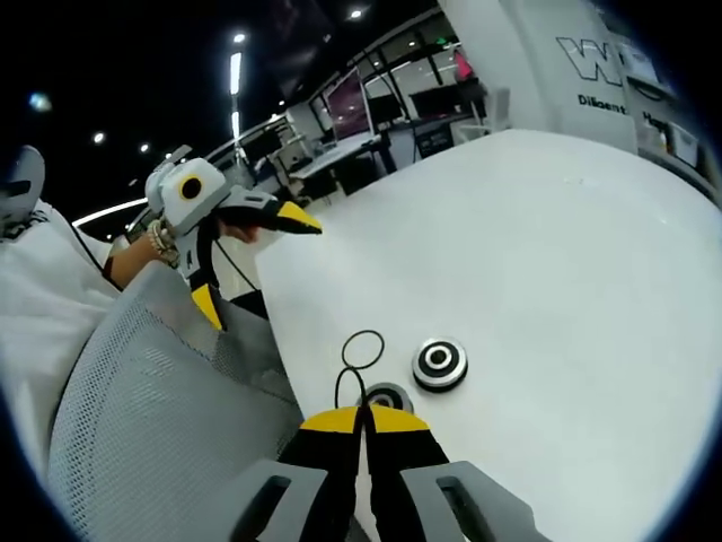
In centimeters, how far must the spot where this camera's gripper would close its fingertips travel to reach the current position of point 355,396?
7.2

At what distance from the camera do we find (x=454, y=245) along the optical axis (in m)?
0.29

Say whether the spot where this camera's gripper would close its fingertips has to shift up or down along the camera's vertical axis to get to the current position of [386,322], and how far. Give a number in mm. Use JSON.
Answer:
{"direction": "up", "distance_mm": 25}

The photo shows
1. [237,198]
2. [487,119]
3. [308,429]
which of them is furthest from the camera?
[487,119]

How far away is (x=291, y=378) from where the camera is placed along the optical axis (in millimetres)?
227

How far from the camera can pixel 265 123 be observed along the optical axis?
3968 millimetres

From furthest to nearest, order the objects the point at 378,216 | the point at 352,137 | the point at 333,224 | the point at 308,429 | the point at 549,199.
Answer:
the point at 352,137 → the point at 333,224 → the point at 378,216 → the point at 549,199 → the point at 308,429

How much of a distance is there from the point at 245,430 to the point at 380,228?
347mm

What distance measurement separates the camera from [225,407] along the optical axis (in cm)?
17.8

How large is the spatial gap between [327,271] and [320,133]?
5248 mm

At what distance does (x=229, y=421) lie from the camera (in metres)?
0.17

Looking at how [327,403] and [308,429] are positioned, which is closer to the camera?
[308,429]

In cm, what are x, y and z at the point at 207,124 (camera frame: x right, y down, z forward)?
(-283.8, -291.0, 287.0)

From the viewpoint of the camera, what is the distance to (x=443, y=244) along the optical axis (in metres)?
0.30

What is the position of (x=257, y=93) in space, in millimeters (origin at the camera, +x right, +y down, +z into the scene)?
(-1886, -3415, 2884)

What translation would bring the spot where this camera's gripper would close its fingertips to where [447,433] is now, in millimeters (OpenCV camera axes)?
(55, 43, 14)

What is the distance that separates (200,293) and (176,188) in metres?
0.11

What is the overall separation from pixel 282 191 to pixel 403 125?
236.5 cm

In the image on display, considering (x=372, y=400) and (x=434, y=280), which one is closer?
(x=372, y=400)

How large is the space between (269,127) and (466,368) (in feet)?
18.52

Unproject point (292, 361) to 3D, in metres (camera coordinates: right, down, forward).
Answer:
(-0.078, 0.083, 0.244)

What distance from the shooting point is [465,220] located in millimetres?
323

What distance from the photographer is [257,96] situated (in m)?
3.00

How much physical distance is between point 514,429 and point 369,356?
143mm

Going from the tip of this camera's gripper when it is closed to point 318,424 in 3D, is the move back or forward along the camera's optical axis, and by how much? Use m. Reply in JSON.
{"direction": "back", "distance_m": 0.043}

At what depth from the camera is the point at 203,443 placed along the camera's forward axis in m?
0.13

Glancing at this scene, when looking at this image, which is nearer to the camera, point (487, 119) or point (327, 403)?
point (327, 403)
